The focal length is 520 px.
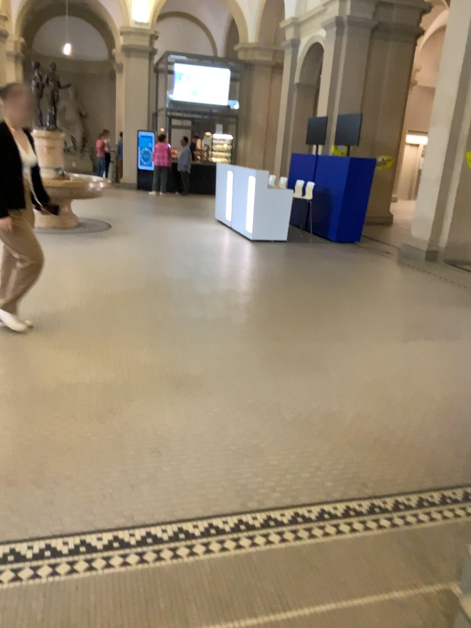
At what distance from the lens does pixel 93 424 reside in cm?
275

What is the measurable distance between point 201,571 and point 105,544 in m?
0.38

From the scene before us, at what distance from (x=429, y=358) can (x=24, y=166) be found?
3314mm

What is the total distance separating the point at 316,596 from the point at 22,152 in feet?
10.7

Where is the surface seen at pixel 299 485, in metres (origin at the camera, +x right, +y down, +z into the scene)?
(0.29, 0.79, 2.38)

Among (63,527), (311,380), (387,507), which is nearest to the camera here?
(63,527)

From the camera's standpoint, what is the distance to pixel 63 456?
8.07ft

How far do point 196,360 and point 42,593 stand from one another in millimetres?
2083

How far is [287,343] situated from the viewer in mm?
4145

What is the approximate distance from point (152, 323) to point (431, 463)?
2459 mm

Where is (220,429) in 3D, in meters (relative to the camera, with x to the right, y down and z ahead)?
(-0.08, 0.63, 2.81)

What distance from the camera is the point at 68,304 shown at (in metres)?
4.57

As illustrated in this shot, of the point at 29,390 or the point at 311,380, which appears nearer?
the point at 29,390

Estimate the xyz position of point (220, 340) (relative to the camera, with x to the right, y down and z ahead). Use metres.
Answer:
(-0.12, 0.23, 4.07)

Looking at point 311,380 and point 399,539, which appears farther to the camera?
point 311,380

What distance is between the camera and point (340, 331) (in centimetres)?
452

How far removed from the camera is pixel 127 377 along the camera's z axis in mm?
3318

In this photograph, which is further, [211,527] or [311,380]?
[311,380]

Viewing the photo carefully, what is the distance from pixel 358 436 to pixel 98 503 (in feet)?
4.64

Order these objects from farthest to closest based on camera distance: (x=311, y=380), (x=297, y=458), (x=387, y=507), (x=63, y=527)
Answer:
1. (x=311, y=380)
2. (x=297, y=458)
3. (x=387, y=507)
4. (x=63, y=527)

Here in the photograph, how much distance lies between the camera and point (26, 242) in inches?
148

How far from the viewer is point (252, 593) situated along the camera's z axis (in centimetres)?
177

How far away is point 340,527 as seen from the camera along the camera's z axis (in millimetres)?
2135
